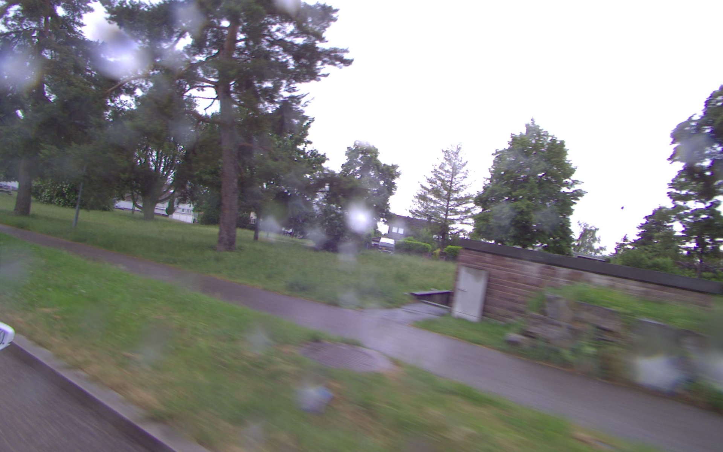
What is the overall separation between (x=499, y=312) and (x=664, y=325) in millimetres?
3301

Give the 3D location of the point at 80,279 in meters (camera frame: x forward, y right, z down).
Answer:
(6.50, -4.94, 0.73)

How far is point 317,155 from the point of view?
26342 millimetres

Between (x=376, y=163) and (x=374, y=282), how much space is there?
815 inches

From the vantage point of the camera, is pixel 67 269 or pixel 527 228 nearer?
pixel 67 269

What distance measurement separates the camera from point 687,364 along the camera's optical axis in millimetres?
4731

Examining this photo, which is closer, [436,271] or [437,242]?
[436,271]

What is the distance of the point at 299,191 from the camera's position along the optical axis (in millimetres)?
12597

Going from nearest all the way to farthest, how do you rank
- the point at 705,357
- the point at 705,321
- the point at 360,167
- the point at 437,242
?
the point at 705,357
the point at 705,321
the point at 360,167
the point at 437,242

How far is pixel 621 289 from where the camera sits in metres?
6.58

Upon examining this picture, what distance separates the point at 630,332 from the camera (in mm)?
5232

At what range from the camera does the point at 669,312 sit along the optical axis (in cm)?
553

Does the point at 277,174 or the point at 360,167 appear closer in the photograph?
the point at 277,174

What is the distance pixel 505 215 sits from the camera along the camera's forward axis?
2437 centimetres

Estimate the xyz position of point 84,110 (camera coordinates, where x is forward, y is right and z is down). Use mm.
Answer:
(12806, -9615, -4153)

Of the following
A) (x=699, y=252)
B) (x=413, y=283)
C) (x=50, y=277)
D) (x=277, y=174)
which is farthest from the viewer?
(x=699, y=252)

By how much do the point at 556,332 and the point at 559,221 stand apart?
1940 cm

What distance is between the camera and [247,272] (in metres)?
10.1

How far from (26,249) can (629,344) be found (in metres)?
12.3

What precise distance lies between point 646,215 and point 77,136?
193 ft

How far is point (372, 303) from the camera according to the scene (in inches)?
331

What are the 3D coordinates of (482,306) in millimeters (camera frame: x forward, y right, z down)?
(8092, 2592, 1473)

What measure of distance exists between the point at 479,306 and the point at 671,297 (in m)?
3.27
